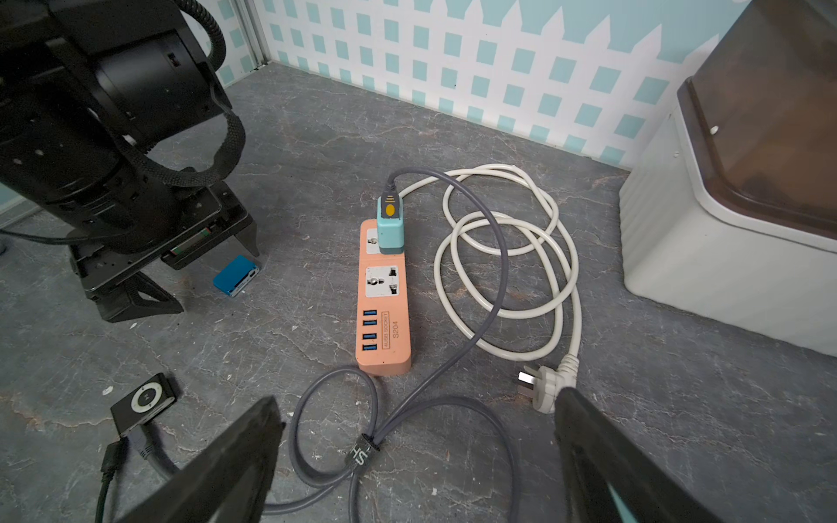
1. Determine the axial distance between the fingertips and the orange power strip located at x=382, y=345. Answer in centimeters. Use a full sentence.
Moving straight along its axis, the tool tip reaches the level of the orange power strip located at x=382, y=345 after 14 cm.
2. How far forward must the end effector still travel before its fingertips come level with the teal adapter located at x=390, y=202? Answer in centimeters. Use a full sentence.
Looking down the gripper's axis, the fingertips are behind the teal adapter located at x=390, y=202 by 19 cm.
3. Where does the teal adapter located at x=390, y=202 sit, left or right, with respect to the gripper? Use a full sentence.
To reach the teal adapter located at x=390, y=202, the hand has to go left.
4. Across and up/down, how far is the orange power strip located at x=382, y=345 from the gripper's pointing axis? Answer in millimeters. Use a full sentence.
The sideways and vertical offset from the gripper's axis to the orange power strip located at x=382, y=345 is 28 mm to the left and 98 mm down.
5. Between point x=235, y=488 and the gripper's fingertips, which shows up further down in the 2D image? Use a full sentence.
In the 2D image, point x=235, y=488 appears further down.
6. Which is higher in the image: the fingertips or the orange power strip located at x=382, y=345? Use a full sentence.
The orange power strip located at x=382, y=345 is higher in the image.
